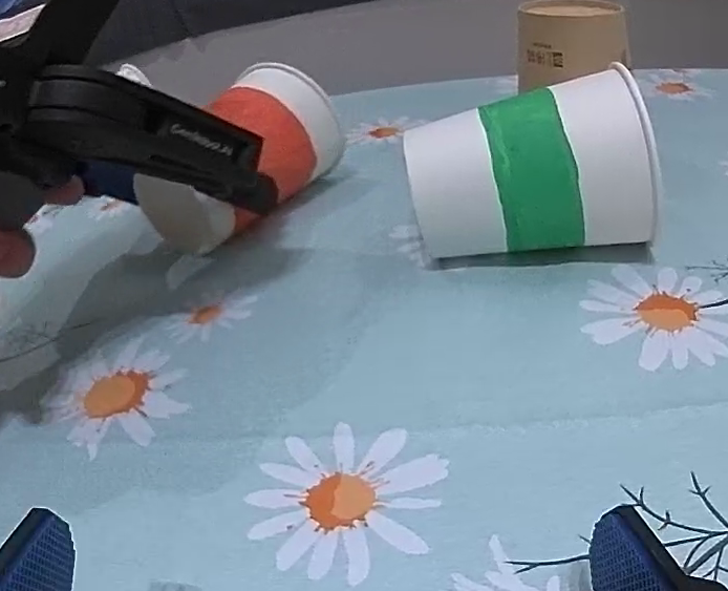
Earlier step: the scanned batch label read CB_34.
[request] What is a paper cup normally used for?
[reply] A paper cup is normally used for holding drinks.
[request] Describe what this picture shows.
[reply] Paper cups, some lying on their sides, are on a table with a daisy-patterned cover while a black gripper reaches in from the left.
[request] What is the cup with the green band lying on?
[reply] A flowery tablecloth
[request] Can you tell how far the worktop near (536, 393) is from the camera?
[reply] 19.2 cm
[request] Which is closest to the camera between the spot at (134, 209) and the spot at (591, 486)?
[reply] the spot at (591, 486)
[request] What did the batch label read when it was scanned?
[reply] CB_34
